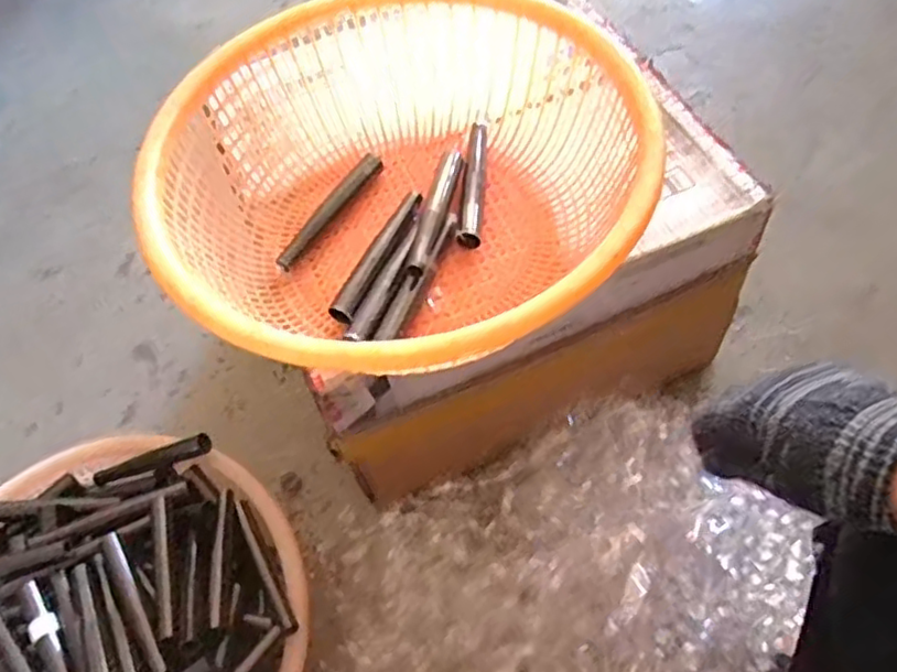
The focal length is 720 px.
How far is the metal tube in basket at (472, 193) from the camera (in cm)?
68.0
